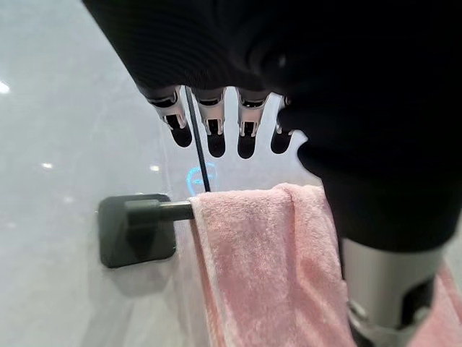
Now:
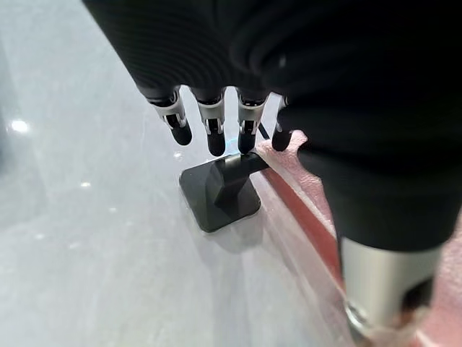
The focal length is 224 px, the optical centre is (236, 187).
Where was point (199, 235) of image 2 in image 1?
[97, 268]
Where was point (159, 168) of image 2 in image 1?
[83, 188]
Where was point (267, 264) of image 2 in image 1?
[159, 316]
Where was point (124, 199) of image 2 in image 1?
[31, 210]
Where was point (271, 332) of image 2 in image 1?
out of view
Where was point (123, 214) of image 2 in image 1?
[22, 226]
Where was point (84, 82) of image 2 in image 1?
[43, 85]
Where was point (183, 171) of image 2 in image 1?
[106, 198]
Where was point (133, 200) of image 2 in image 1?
[41, 214]
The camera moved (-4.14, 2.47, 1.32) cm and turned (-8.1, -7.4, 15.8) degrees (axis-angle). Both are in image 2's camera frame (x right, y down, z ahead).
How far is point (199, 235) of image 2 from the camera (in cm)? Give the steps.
Same point in image 1: (97, 268)
Lens distortion: small
With the camera's turn undone = (97, 268) rotated by (8.1, 7.4, -15.8) degrees = (159, 257)
Disparity in x = 159 − 199 = -40 px
Pixels from centre = 159 − 236 = -77 px
Depth = (focal length × move right − pixels from centre × move ahead) ÷ disparity = (224 × (-4.14) − (-77) × 1.32) ÷ (-40) = (-927.36 − (-101.64)) ÷ (-40) = -825.72 ÷ (-40) = 20.6 cm
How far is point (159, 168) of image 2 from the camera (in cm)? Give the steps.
Same point in image 1: (83, 188)
Lens distortion: small
With the camera's turn undone = (83, 188) rotated by (8.1, 7.4, -15.8) degrees = (124, 192)
Disparity in x = 124 − 159 = -35 px
Pixels from centre = 124 − 236 = -112 px
Depth = (focal length × move right − pixels from centre × move ahead) ÷ disparity = (224 × (-4.14) − (-112) × 1.32) ÷ (-35) = (-927.36 − (-147.84)) ÷ (-35) = -779.52 ÷ (-35) = 22.3 cm
